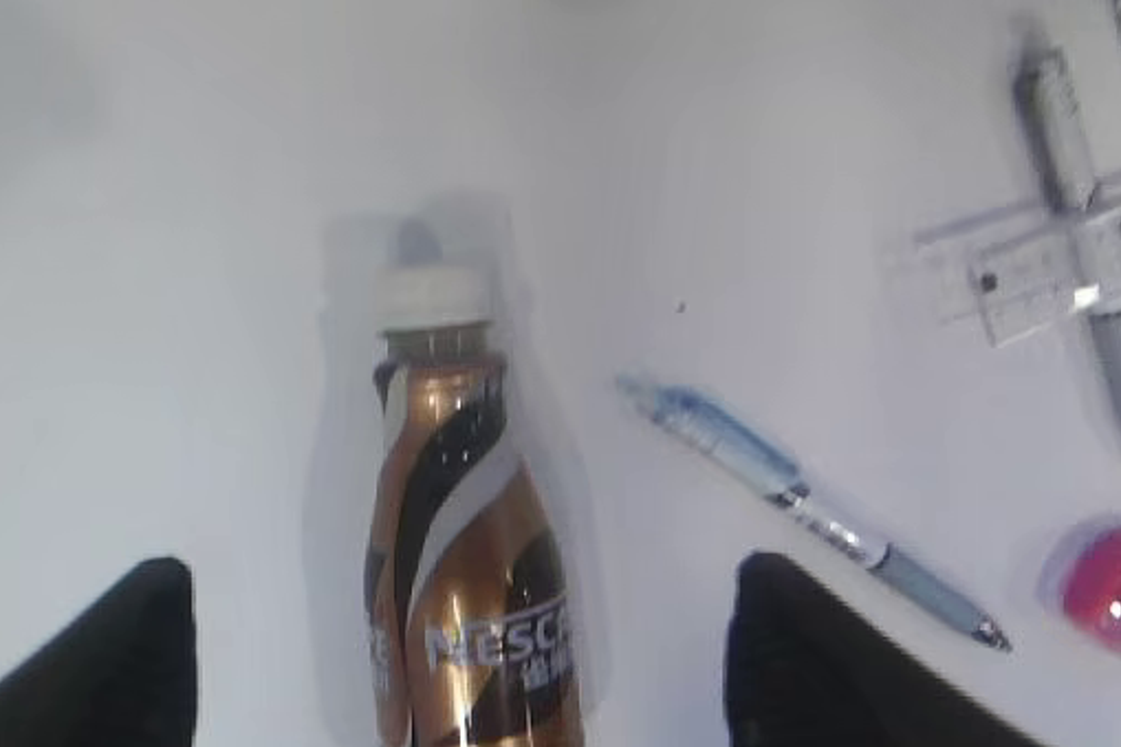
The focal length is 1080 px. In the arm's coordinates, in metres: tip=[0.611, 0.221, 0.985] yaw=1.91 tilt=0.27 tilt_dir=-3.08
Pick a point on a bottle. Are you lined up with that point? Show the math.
Bottle: at (470, 644)
Going straight down, the gripper lands at: (408, 395)
Gap right in the picture ≈ 0.015 m
Gap up in the picture ≈ -0.063 m
Picture right, in the arm's axes = (cos(yaw), sin(yaw)) = (cos(1.91), sin(1.91)) = (-0.333, 0.943)
Picture up, in the arm's axes = (-sin(yaw), cos(yaw)) = (-0.943, -0.333)
Move = gap right × picture right + gap up × picture up = 0.015 × (-0.333, 0.943) + (-0.063) × (-0.943, -0.333) = (0.054, 0.035) m
Goal = tip + move = (0.611, 0.221) + (0.054, 0.035) = (0.665, 0.256) m
Distance to move = √(0.054² + 0.035²) = 0.064 m
Lined up (within 0.02 m)? 0.064 ≥ 0.02, so no
